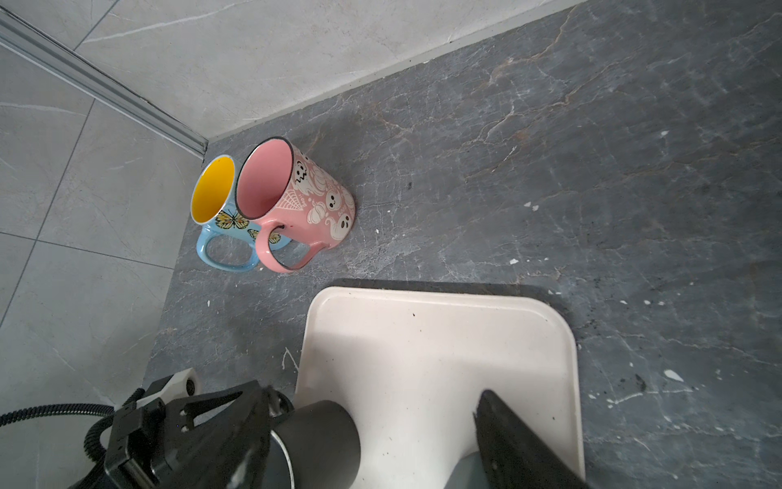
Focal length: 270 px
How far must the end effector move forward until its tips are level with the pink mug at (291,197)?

About 19.7 centimeters.

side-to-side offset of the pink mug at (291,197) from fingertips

I'd say 7.6 centimeters left.

